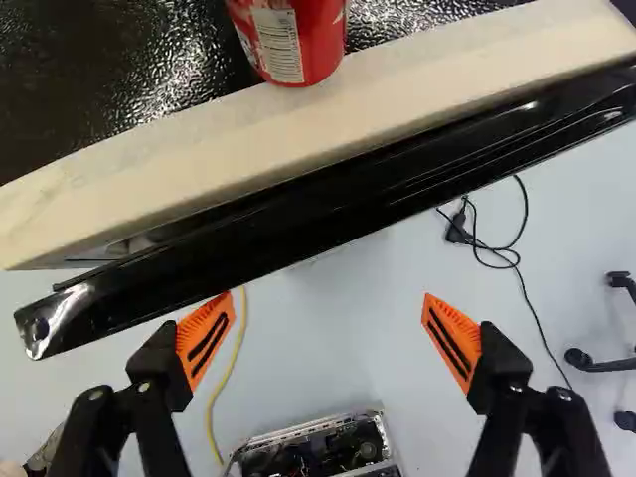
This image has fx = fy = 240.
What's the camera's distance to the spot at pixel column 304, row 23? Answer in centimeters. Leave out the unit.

9.7

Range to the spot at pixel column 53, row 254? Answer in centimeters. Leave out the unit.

13.7

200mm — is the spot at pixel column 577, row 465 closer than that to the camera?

Yes

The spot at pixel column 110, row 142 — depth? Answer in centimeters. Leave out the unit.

13.5

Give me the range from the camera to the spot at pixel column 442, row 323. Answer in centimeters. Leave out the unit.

15.1

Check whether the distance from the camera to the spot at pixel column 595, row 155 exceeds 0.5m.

Yes

